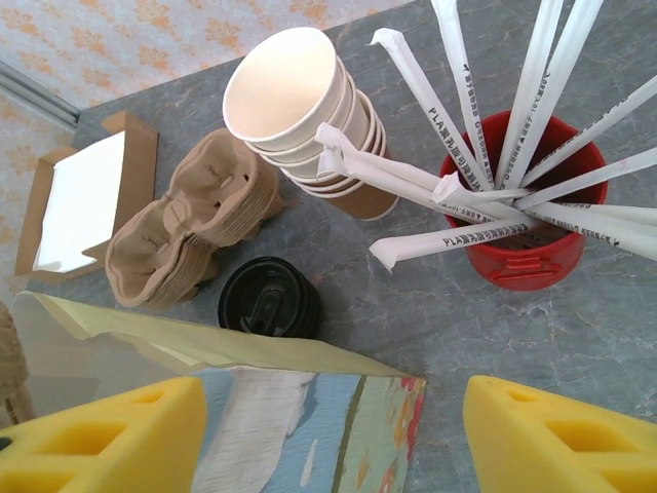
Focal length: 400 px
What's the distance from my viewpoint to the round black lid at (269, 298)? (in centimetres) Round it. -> 38 centimetres
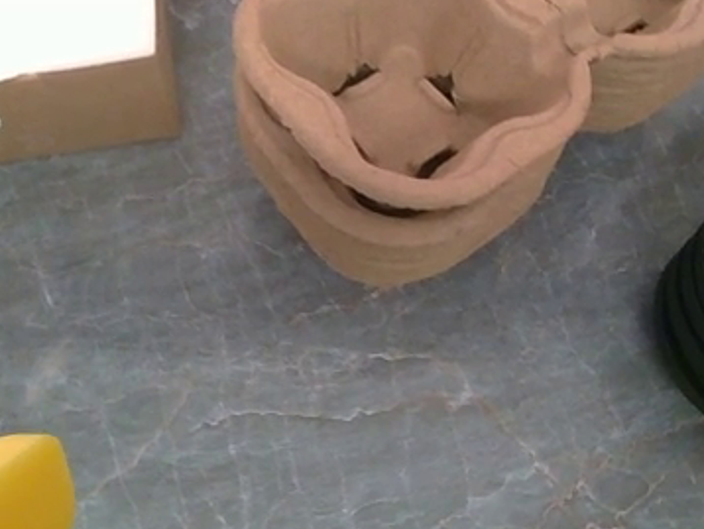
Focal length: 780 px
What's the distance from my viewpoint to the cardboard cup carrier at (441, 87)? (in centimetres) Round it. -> 28 centimetres
